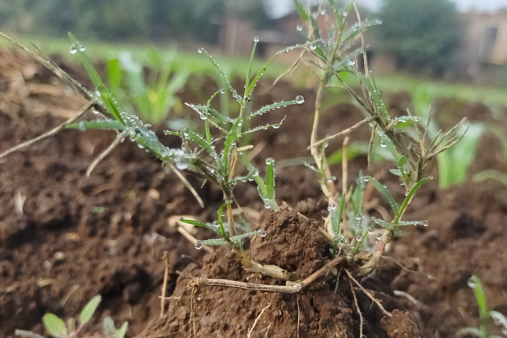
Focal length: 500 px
<question>Find which of the spot at pixel (x=98, y=252) and the crop seedling near (x=73, y=331) lies farther from the camera.</question>
<answer>The spot at pixel (x=98, y=252).</answer>
<question>Tell me if the clump of dirt near (x=401, y=329) is farther away than the spot at pixel (x=82, y=282). Return a boolean.</question>
<answer>False</answer>
<question>What's the depth to the exposed root near (x=266, y=286)?</question>
<answer>21.7 centimeters.</answer>
<question>Can you estimate how far the exposed root near (x=266, y=286) is from the thin white root near (x=361, y=334)?</question>
<answer>5.1 centimeters.</answer>
<question>I want to know how far the thin white root near (x=361, y=334) is from the camera.</question>
<answer>22.7 centimeters.</answer>
<question>Please tell me the depth of the spot at pixel (x=203, y=171) as seen from the camera.</question>
<answer>21.2 centimeters.</answer>
